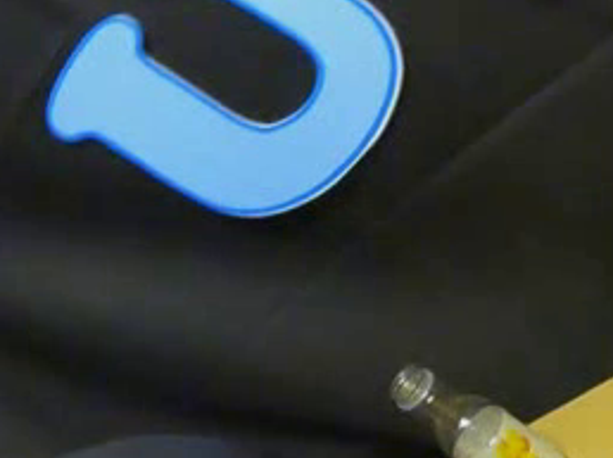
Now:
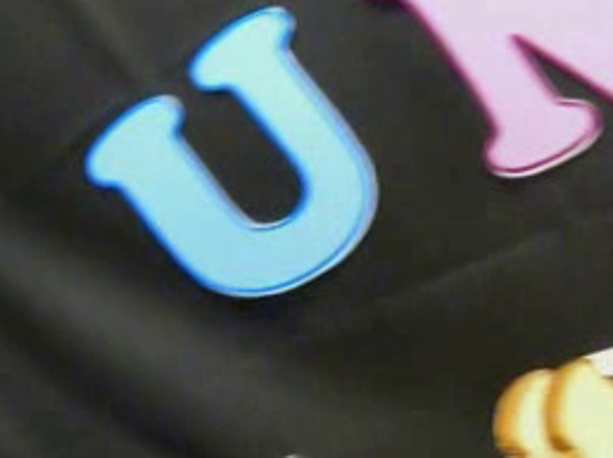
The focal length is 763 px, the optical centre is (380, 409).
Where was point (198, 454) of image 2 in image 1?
[280, 417]
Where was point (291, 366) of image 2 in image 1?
[360, 276]
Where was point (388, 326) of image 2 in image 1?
[461, 194]
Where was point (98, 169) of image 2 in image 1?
[62, 124]
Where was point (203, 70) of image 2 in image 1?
out of view
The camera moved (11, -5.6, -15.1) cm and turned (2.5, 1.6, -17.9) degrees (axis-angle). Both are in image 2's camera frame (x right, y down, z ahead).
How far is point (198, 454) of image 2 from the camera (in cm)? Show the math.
Same point in image 1: (280, 417)
Lens distortion: too large to triangulate
Depth by eye ≈ 98.7 cm
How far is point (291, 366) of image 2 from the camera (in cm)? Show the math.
Same point in image 1: (360, 276)
Lens distortion: too large to triangulate
Depth by eye ≈ 92.0 cm
